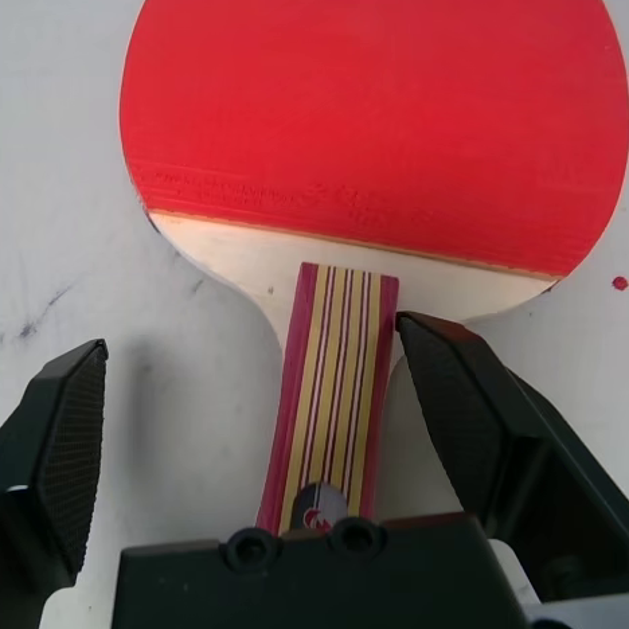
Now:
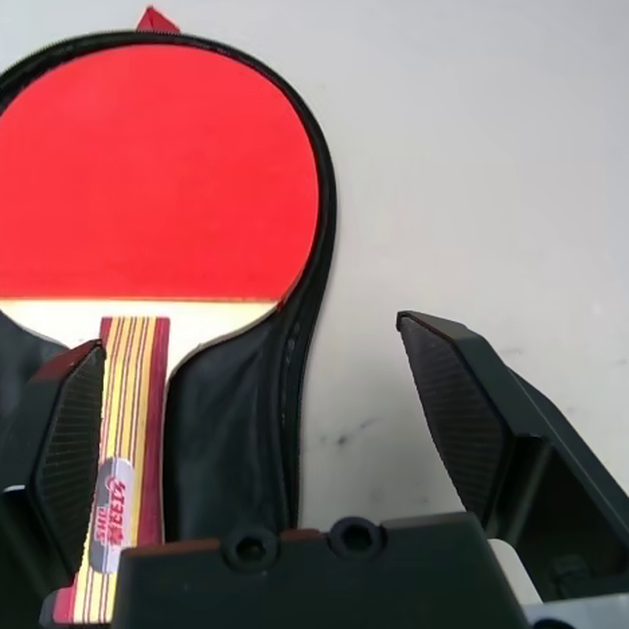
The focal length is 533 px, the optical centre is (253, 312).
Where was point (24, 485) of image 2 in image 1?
on the gripper
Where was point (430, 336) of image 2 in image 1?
on the gripper
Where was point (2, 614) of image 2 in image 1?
on the gripper
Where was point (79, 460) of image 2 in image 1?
on the gripper
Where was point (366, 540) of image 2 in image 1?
on the gripper
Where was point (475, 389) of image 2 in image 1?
on the gripper
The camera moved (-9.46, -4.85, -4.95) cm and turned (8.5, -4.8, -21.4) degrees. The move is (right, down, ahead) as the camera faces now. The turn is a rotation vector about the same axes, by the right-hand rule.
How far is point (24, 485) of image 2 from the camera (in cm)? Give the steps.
Match in image 1: it moves with the camera, so can't triangulate
Depth by eye ≈ 7.9 cm
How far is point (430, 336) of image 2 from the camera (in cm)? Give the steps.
Match in image 1: it moves with the camera, so can't triangulate
Depth by eye ≈ 11.6 cm
